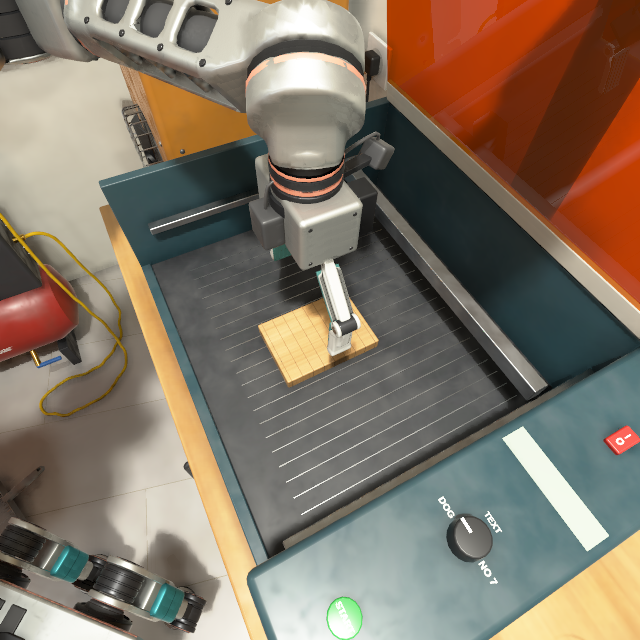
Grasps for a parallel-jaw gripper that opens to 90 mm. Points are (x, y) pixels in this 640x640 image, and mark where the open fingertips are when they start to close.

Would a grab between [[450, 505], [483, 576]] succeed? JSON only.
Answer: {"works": true}

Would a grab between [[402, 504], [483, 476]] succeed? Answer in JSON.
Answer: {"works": false, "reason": "misses"}

